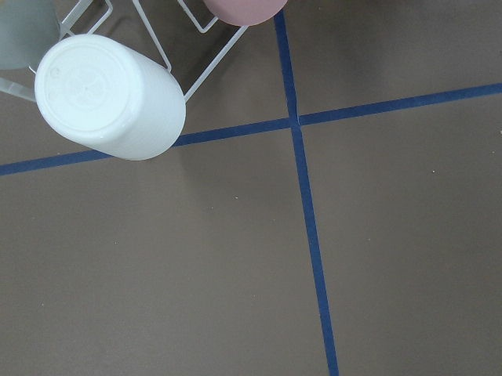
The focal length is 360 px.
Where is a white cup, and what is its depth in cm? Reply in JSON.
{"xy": [105, 97], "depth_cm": 19.2}
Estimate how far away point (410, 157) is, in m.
0.351
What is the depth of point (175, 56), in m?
0.343
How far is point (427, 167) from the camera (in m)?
0.352
